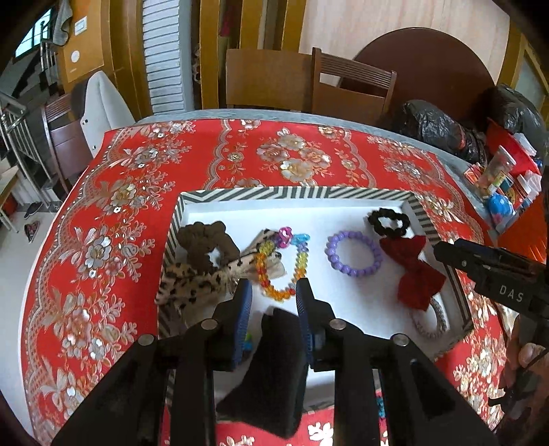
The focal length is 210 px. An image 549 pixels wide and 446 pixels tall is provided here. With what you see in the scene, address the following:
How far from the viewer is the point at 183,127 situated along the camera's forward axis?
374 millimetres

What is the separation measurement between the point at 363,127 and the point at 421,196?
0.260 meters

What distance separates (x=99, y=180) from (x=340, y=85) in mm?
1092

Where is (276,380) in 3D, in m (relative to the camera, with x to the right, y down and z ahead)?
(0.001, 0.099, 0.114)

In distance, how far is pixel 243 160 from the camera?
32.9 cm

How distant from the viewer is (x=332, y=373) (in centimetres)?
15.9

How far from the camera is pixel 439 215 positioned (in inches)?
12.17

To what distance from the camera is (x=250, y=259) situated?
0.196m

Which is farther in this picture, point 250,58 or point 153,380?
point 250,58

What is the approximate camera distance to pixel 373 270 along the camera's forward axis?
0.733ft

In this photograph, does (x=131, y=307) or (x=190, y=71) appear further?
(x=190, y=71)

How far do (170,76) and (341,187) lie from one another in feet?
3.183

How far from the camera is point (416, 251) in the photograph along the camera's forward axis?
0.222 metres

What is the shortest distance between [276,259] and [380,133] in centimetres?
49.4

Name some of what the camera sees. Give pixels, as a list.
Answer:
- purple bead bracelet [353,254]

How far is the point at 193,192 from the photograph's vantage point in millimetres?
225

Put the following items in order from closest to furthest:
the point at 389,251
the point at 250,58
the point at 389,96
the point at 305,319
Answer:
the point at 305,319, the point at 389,251, the point at 250,58, the point at 389,96

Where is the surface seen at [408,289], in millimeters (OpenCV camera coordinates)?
(146, 64, 192)
